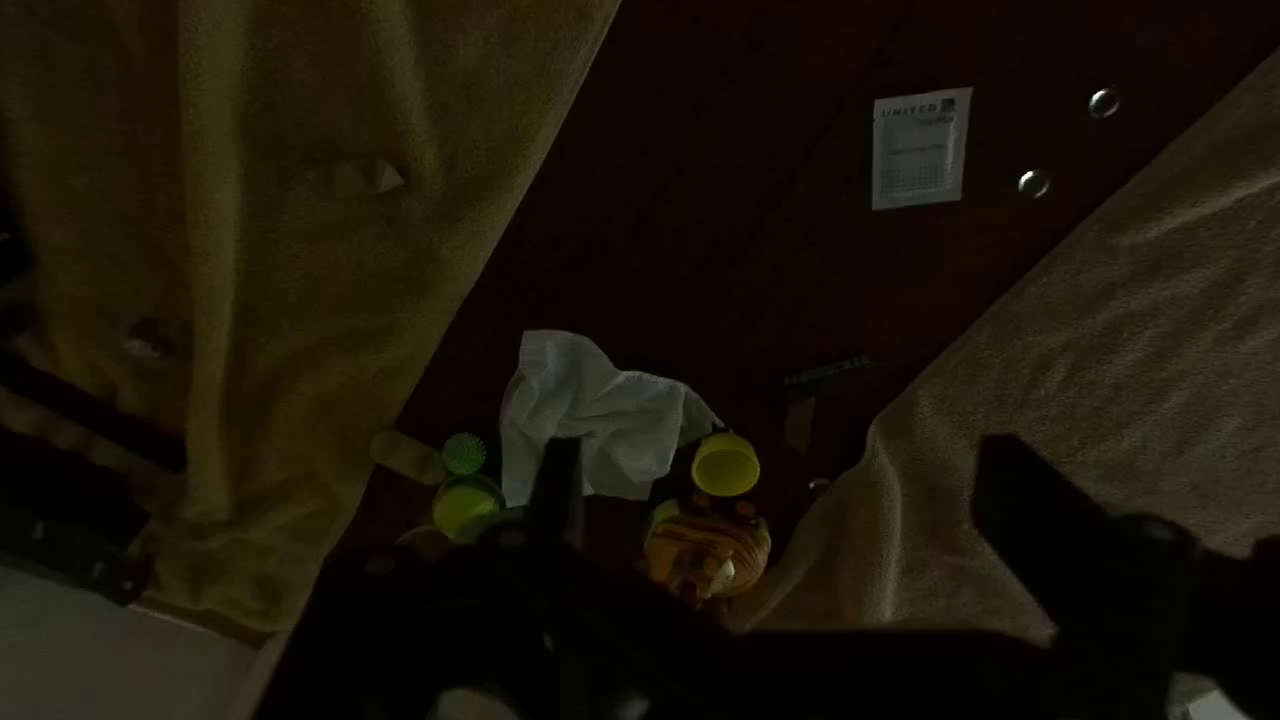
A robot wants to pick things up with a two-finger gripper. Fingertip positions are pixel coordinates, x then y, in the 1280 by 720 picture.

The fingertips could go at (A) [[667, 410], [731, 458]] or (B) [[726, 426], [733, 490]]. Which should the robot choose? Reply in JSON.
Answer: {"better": "B", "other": "finger_hits_object"}

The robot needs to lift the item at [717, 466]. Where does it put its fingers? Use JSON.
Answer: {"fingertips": [[681, 462], [768, 457]]}

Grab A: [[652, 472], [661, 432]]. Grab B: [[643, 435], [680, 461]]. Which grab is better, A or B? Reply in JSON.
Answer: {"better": "B", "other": "too_narrow"}

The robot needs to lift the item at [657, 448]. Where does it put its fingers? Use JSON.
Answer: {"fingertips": [[638, 438], [678, 464]]}

